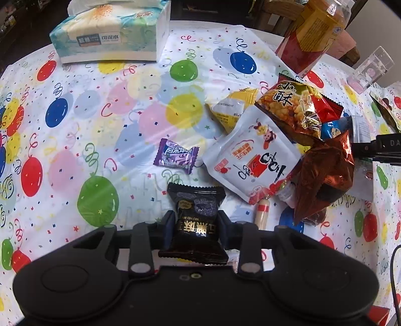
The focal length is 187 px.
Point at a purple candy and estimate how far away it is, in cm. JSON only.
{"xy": [177, 156], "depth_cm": 18.8}
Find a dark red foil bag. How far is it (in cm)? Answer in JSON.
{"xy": [326, 176], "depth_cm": 13.5}
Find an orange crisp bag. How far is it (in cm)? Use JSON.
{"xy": [293, 108], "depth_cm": 16.8}
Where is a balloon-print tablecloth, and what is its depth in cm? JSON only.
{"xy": [100, 125], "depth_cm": 18.9}
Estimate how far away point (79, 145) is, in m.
0.179
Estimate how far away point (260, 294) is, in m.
0.047
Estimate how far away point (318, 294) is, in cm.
4.0
